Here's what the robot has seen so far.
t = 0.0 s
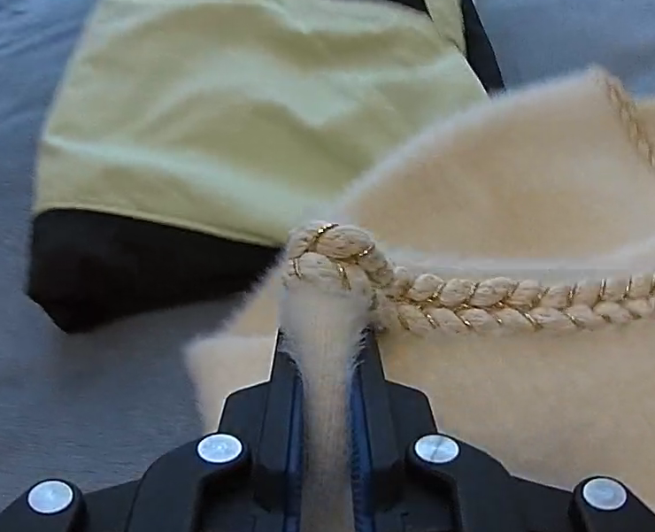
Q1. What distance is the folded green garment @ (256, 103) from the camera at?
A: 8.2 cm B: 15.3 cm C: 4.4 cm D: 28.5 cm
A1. D

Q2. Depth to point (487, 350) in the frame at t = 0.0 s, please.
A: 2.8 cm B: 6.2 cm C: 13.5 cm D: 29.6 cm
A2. C

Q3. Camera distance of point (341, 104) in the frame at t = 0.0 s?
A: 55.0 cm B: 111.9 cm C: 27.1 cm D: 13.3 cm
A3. C

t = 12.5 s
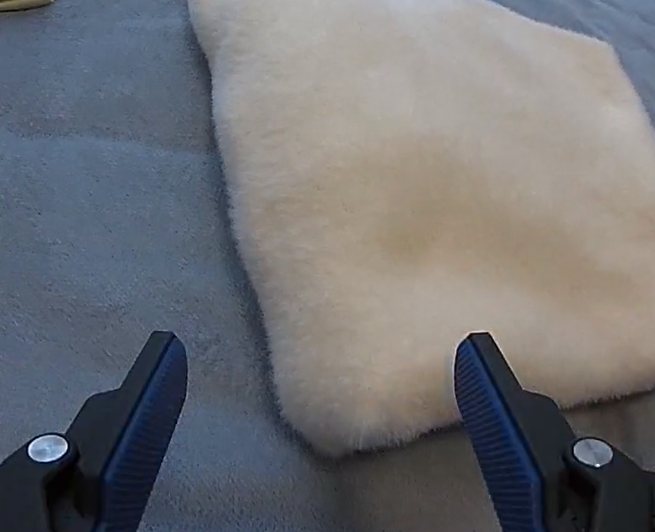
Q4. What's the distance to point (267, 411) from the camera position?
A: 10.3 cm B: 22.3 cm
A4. B

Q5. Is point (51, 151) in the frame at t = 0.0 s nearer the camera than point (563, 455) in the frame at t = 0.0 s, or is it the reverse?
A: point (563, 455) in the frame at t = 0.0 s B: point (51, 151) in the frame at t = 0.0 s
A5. A

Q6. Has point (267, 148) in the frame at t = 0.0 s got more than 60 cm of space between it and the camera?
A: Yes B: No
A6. B

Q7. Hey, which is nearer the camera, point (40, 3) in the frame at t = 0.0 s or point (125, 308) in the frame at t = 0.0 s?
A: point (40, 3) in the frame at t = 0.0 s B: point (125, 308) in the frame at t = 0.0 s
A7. B

